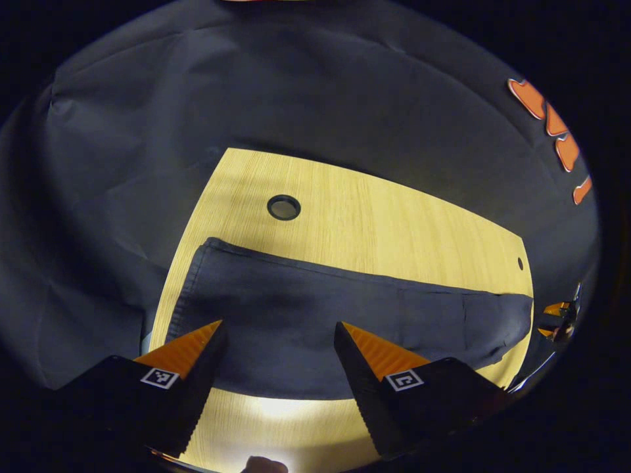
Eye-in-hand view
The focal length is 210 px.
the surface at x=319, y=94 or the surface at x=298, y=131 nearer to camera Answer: the surface at x=319, y=94
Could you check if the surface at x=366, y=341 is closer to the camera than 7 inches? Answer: yes
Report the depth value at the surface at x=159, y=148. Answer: 12.6 inches
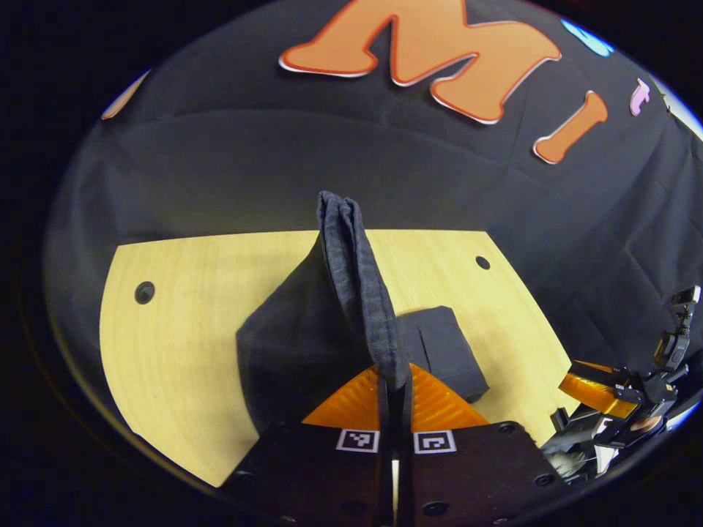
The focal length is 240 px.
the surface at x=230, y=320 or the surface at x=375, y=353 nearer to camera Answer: the surface at x=375, y=353
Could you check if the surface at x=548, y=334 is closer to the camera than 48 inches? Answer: yes
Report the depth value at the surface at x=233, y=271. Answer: 18.5 inches
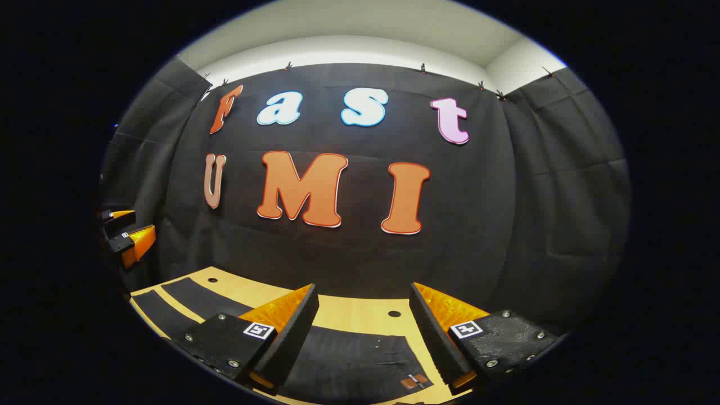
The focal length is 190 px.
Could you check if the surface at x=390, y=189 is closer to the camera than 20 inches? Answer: no
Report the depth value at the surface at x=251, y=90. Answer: 25.2 inches
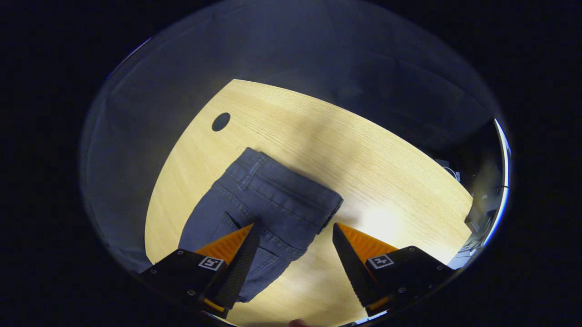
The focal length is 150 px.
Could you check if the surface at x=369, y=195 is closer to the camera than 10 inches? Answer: yes
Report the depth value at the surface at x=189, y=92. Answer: 10.4 inches
